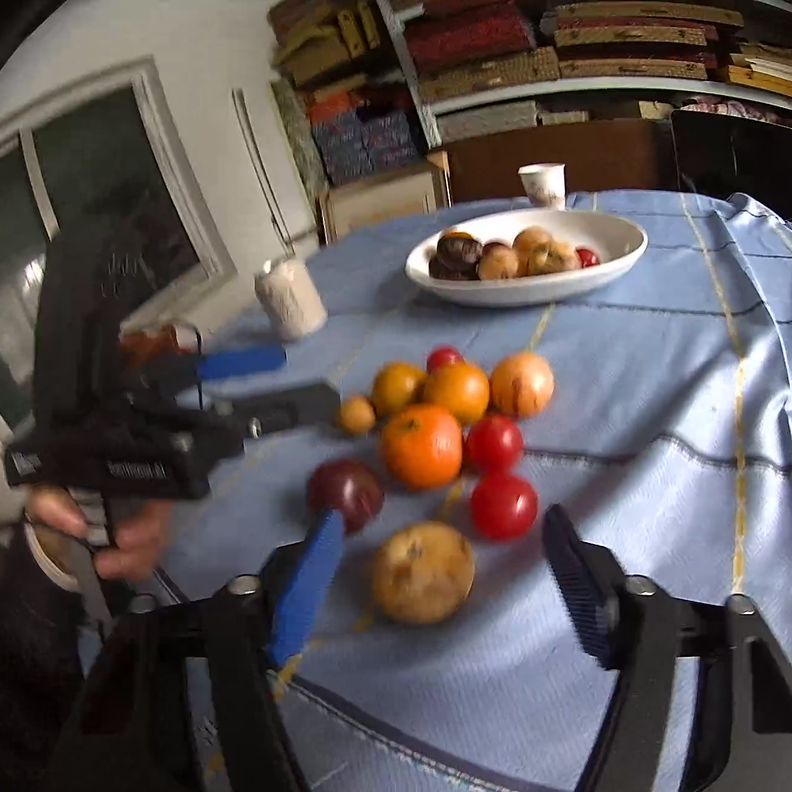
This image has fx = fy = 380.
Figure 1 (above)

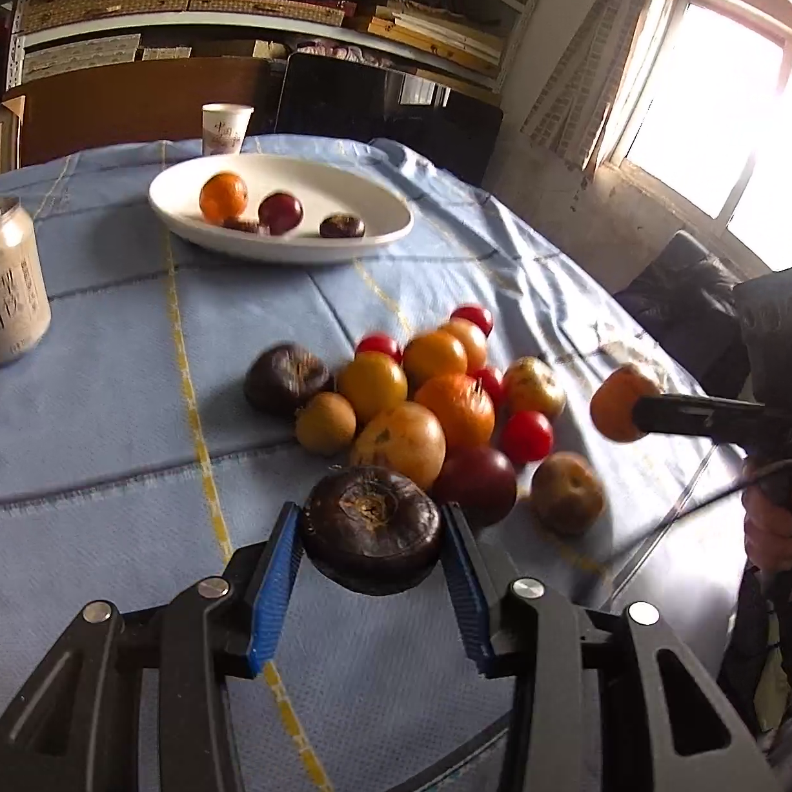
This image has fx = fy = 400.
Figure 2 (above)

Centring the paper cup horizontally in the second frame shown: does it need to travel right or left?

right

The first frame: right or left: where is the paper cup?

right

